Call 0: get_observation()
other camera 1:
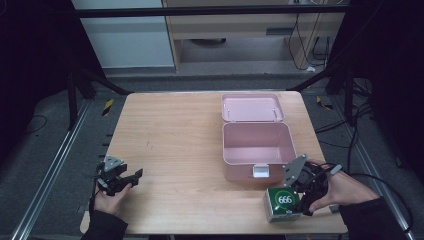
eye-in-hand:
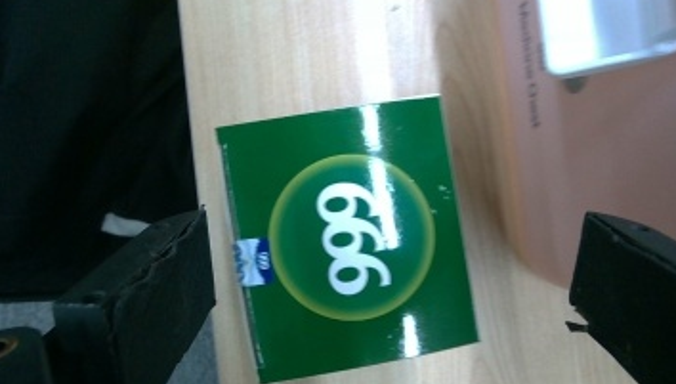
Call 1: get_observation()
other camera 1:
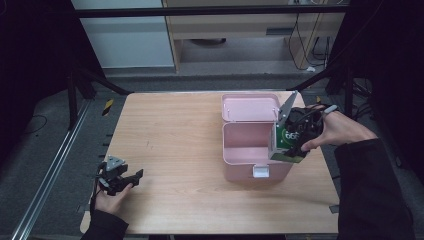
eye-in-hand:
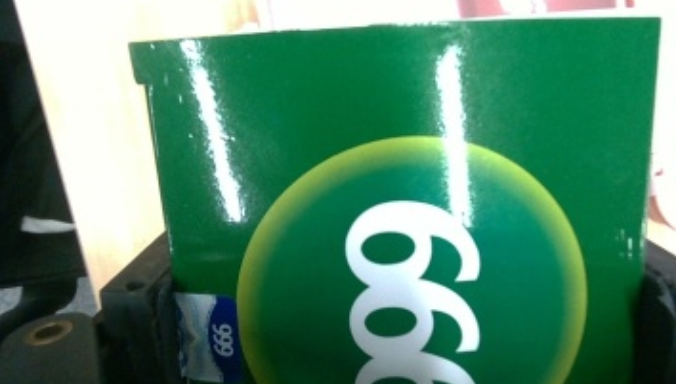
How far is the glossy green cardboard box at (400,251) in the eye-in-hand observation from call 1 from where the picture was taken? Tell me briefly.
It's 65 mm away.
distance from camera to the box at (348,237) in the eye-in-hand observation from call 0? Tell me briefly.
The depth is 136 mm.
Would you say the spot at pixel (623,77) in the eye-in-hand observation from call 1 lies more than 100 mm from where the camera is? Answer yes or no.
No
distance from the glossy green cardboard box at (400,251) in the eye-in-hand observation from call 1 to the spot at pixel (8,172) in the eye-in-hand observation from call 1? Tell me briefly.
About 398 mm, straight-line.
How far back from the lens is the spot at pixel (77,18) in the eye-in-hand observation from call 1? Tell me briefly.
Close to 286 mm.
